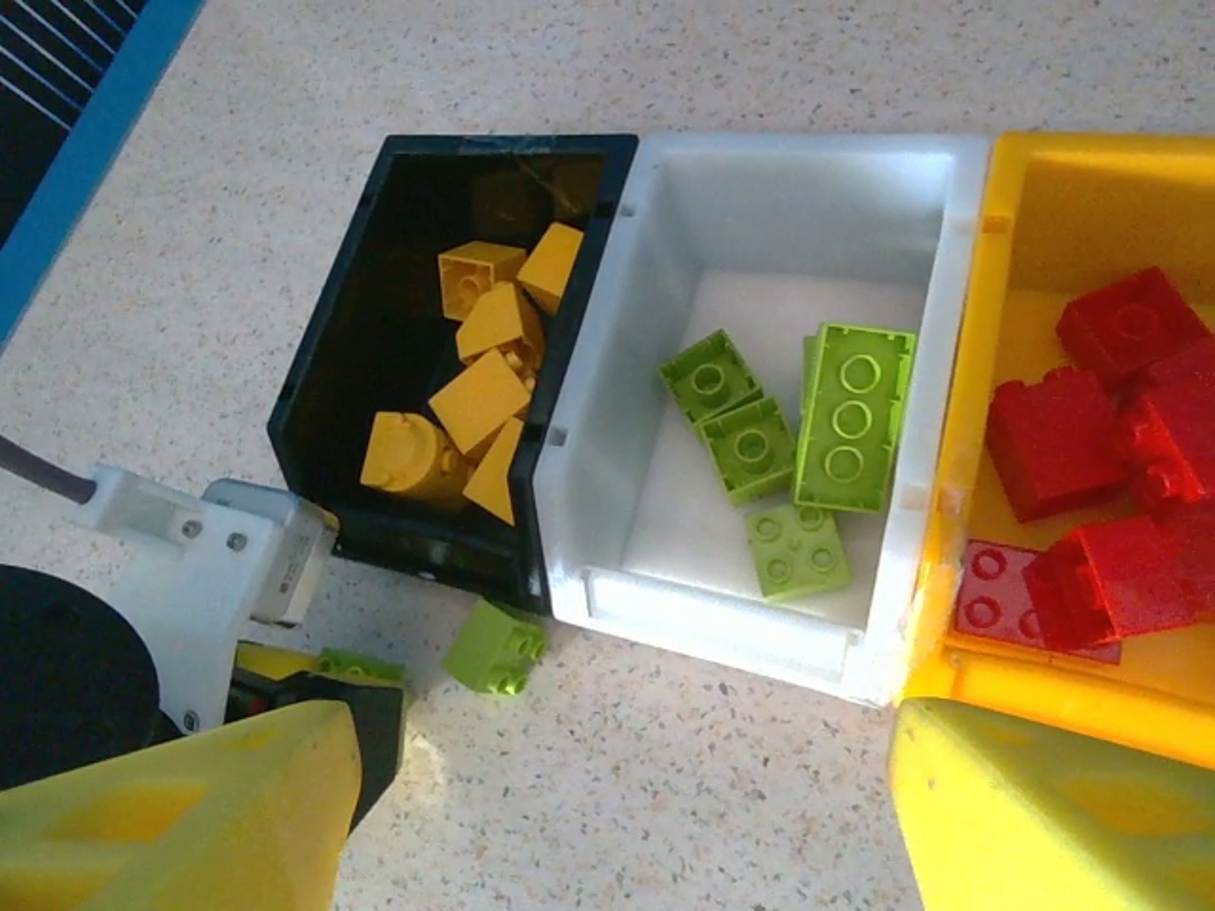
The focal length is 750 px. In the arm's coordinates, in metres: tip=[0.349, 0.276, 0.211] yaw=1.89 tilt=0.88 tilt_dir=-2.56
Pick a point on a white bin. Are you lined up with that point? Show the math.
White bin: at (760, 636)
Spot straight below the gripper: (786, 754)
Gap right in the image ≈ -0.001 m
Gap up in the image ≈ 0.036 m
Image right, in the arm's axes = (cos(yaw), sin(yaw)) = (cos(1.89), sin(1.89)) = (-0.314, 0.949)
Image up, in the arm's axes = (-sin(yaw), cos(yaw)) = (-0.949, -0.314)
Move = gap right · image right + gap up · image up = -0.001 · (-0.314, 0.949) + 0.036 · (-0.949, -0.314) = (-0.034, -0.012) m
New position = tip + move = (0.349, 0.276) + (-0.034, -0.012) = (0.315, 0.264) m
Length of the move = √((-0.034)² + (-0.012)²) = 0.036 m
Lined up (within 0.02 m)? 0.036 ≥ 0.02, so no
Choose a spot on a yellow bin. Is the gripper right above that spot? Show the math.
Yellow bin: at (1064, 162)
Spot straight below the gripper: (786, 754)
Gap right in the image ≈ 0.108 m
Gap up in the image ≈ 0.164 m
Image right, in the arm's axes = (cos(yaw), sin(yaw)) = (cos(1.89), sin(1.89)) = (-0.314, 0.949)
Image up, in the arm's axes = (-sin(yaw), cos(yaw)) = (-0.949, -0.314)
Move = gap right · image right + gap up · image up = 0.108 · (-0.314, 0.949) + 0.164 · (-0.949, -0.314) = (-0.190, 0.051) m
New position = tip + move = (0.349, 0.276) + (-0.190, 0.051) = (0.159, 0.327) m
Length of the move = √((-0.190)² + 0.051²) = 0.197 m
Lined up (within 0.02 m)? 0.197 ≥ 0.02, so no
